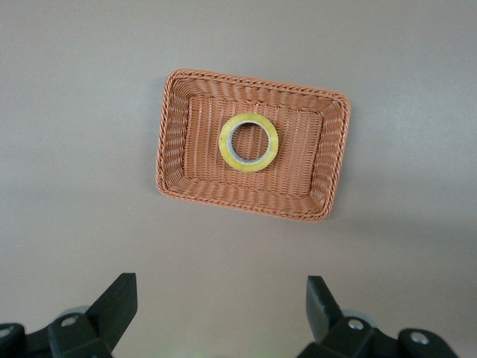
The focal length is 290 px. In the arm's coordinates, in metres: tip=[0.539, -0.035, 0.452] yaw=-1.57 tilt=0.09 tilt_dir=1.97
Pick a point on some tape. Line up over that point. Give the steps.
Tape: at (234, 160)
Spot straight below the gripper: (253, 185)
Gap right in the picture ≈ -0.034 m
Gap up in the picture ≈ 0.055 m
Picture right, in the arm's axes = (cos(yaw), sin(yaw)) = (cos(-1.57), sin(-1.57)) = (0.001, -1.000)
Picture up, in the arm's axes = (-sin(yaw), cos(yaw)) = (1.000, 0.001)
Move = gap right * picture right + gap up * picture up = -0.034 * (0.001, -1.000) + 0.055 * (1.000, 0.001) = (0.055, 0.034) m
New position = tip + move = (0.539, -0.035) + (0.055, 0.034) = (0.594, -0.001) m
Length of the move = sqrt(0.055^2 + 0.034^2) = 0.065 m
Lined up before the move (within 0.02 m)? 0.065 >= 0.02, so no
